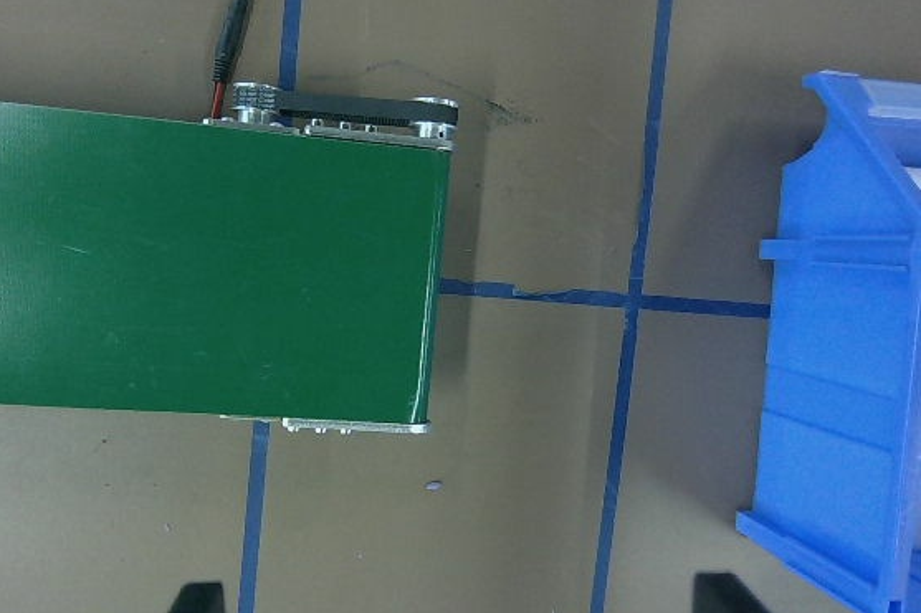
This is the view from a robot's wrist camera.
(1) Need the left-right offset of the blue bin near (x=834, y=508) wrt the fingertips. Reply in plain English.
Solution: Roughly 25 centimeters right.
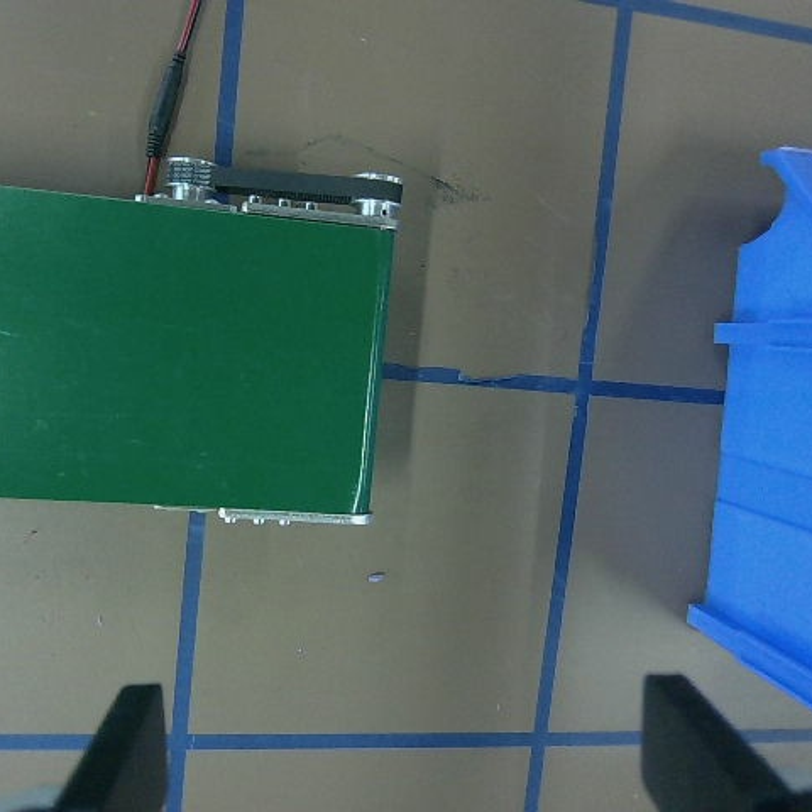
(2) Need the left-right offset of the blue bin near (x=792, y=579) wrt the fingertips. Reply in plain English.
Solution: Roughly 25 centimeters right.
